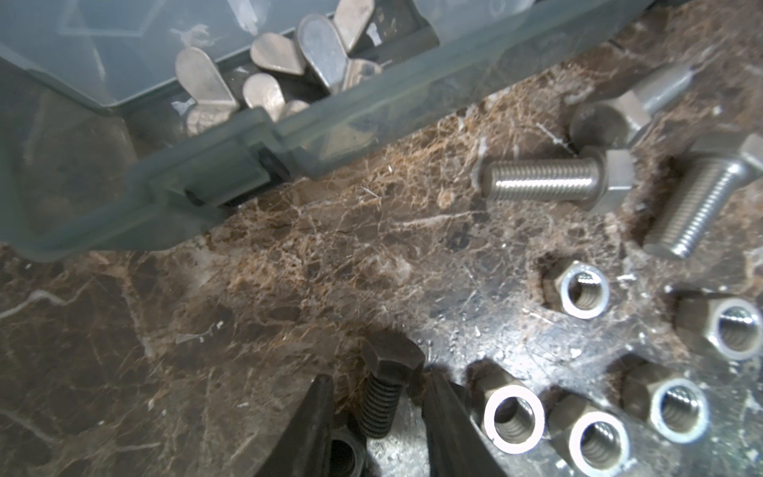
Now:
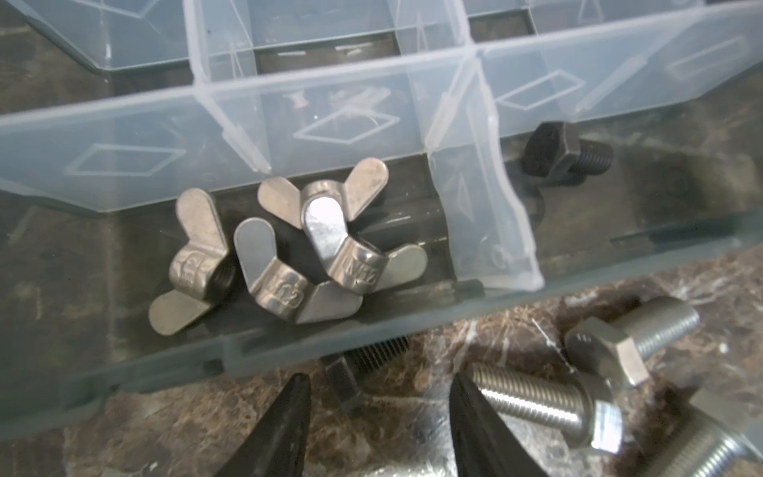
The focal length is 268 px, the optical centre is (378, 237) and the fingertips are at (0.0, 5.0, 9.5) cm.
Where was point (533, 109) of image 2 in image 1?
out of view
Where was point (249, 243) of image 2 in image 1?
[256, 92]
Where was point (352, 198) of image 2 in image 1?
[344, 30]
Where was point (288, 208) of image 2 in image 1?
[284, 57]
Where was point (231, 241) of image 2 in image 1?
[238, 93]
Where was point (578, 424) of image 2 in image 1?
[593, 184]
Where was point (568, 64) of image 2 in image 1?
out of view
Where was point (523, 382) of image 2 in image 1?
[537, 165]
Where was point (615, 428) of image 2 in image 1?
[627, 168]
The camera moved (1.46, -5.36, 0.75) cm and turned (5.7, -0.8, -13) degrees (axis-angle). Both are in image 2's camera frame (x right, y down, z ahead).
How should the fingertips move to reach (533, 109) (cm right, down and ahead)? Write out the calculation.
Same point in image 1: out of view, so can't triangulate
Depth: about 10.9 cm
Right of the camera: about 6.3 cm
Down from the camera: about -4.9 cm
From the fingertips = (right, down, depth) - fingertips = (6.3, -4.9, 10.9) - (0.0, 5.0, 9.5) = (6.3, -9.9, 1.4) cm
Between the fingers? no
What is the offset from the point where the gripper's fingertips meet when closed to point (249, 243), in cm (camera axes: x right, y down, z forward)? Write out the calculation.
Same point in image 1: (256, 92)
Lens distortion: small
Without the rotation = (256, 92) rotated by (-5.7, 0.8, 13) degrees = (297, 104)
Parallax in y = 104 - 243 = -139 px
Pixels from centre = 104 - 237 = -133 px
Depth = (focal length * move down - pixels from centre * move ahead) / parallax = (268 * (-5.36) - (-133) * 0.75) / (-139) = (-1436.48 - (-99.75)) / (-139) = -1336.73 / (-139) = 9.6 cm
Right of the camera = (x - centre x) * depth / focal length = (249 - 378) * 9.6 / 268 = -4.6 cm
Down from the camera = (y - centre y) * depth / focal length = (243 - 237) * 9.6 / 268 = 0.2 cm
From the fingertips = (right, down, depth) - fingertips = (-4.6, 0.2, 9.6) - (0.0, 5.0, 9.5) = (-4.6, -4.8, 0.1) cm
Between the fingers? no
